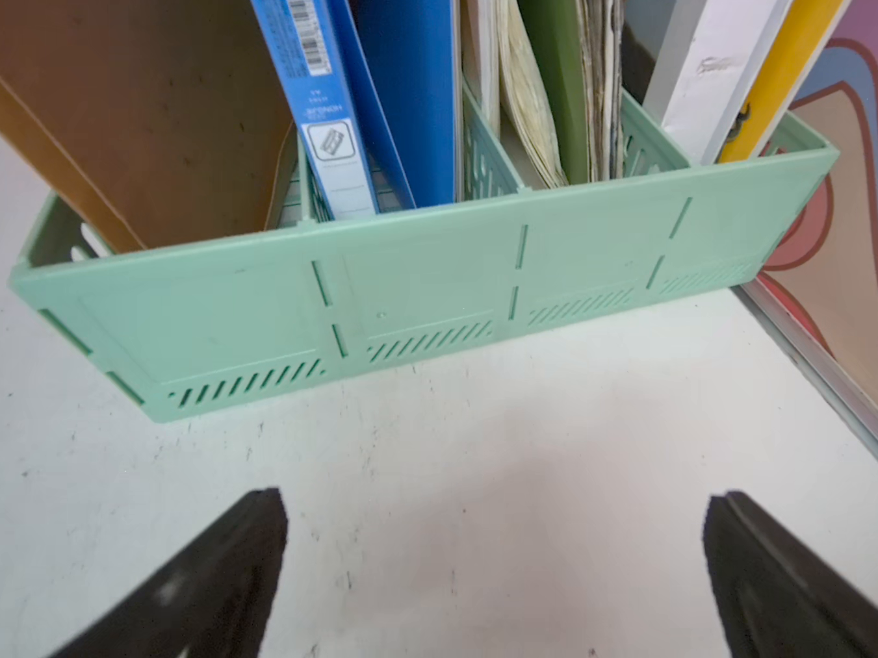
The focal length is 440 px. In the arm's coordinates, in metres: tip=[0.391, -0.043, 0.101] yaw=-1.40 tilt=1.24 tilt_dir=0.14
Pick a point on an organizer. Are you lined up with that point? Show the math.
Organizer: at (414, 298)
Spot straight below the gripper: (482, 603)
Error right in the image: about -0.036 m
Error up in the image: about 0.091 m
Image right, in the arm's axes = (cos(yaw), sin(yaw)) = (cos(-1.40), sin(-1.40)) = (0.170, -0.985)
Image up, in the arm's axes = (-sin(yaw), cos(yaw)) = (0.985, 0.170)
Move = error right * image right + error up * image up = -0.036 * (0.170, -0.985) + 0.091 * (0.985, 0.170) = (0.084, 0.051) m
Target = tip + move = (0.391, -0.043) + (0.084, 0.051) = (0.475, 0.008) m
Distance to move = sqrt(0.084^2 + 0.051^2) = 0.098 m
Lined up (within 0.02 m)? 0.098 >= 0.02, so no
